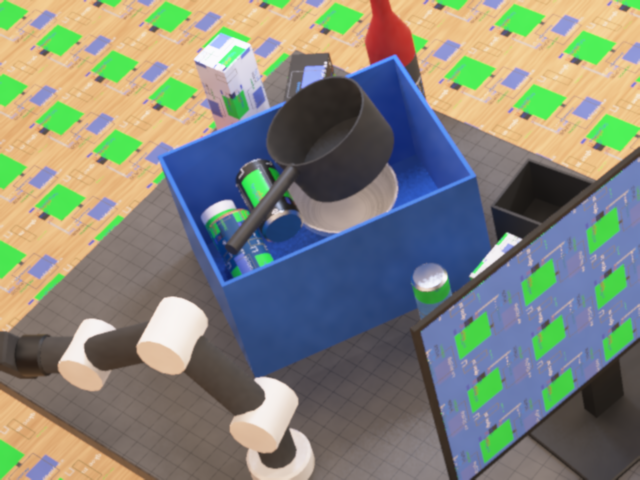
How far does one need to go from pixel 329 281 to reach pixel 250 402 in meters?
0.257

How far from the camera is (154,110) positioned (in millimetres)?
4634

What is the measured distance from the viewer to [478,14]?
4.631 metres

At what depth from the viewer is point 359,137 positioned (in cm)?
291.1

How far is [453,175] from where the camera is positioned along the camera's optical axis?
117.84 inches

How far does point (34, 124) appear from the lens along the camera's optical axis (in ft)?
15.368

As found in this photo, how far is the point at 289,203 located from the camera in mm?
2955

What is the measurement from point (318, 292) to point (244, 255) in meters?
0.125

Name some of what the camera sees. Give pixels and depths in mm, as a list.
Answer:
- can [254,191]: 2976 mm

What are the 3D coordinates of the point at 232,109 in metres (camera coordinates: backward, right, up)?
(-3.219, -0.142, 0.212)

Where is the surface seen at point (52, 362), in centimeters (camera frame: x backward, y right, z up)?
(-289.6, -39.0, -17.9)

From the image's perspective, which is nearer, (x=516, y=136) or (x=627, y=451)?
(x=627, y=451)

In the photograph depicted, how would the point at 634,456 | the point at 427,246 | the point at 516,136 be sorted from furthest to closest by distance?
the point at 516,136
the point at 427,246
the point at 634,456

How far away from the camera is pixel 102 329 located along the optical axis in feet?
9.477

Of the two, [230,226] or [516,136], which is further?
[516,136]

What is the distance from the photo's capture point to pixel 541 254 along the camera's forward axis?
247.7cm

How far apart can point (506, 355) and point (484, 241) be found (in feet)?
1.467

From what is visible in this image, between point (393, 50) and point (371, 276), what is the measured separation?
0.403 meters
